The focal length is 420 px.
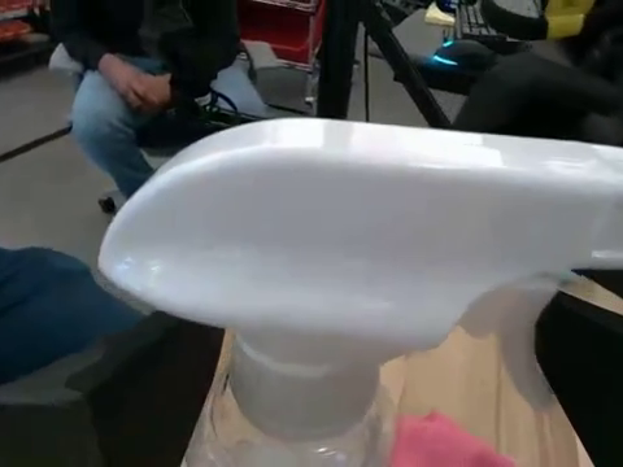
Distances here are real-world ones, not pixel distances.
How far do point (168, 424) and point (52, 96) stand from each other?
10.501 ft

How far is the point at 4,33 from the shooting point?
2780mm

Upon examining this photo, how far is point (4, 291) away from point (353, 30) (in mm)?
517

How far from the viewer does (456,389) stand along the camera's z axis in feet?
1.11

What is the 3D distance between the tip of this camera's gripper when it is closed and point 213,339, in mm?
42

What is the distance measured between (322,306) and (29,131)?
9.141 ft

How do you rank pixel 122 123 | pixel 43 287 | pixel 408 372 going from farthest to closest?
pixel 122 123, pixel 43 287, pixel 408 372

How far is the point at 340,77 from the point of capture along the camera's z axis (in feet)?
1.82

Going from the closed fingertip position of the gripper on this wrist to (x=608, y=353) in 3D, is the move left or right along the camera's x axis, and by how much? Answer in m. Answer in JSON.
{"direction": "right", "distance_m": 0.037}

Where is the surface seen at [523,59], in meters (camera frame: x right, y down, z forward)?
(0.063, -0.052, 0.120)

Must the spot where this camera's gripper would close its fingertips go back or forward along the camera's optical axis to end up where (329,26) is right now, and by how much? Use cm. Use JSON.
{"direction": "forward", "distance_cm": 41.5}

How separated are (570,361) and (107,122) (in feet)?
4.48

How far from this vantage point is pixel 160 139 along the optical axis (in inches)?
53.84

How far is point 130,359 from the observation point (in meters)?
0.07

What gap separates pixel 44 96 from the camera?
8.888 feet

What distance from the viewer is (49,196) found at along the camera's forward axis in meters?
1.93

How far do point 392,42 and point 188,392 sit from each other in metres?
0.52

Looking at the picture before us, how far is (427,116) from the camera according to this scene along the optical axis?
1.787 feet

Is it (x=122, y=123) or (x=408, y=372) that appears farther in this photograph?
(x=122, y=123)

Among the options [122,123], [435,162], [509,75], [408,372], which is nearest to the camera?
[435,162]

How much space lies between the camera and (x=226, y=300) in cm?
7.8

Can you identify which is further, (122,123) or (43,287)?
(122,123)

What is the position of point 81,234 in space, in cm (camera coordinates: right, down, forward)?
(-92.3, 0.3, 175.3)

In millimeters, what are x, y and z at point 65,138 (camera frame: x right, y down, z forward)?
(-1316, -513, 2344)

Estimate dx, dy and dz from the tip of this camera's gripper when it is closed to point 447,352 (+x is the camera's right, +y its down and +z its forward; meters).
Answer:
(0.103, 0.087, 0.260)

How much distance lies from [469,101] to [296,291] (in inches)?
3.69
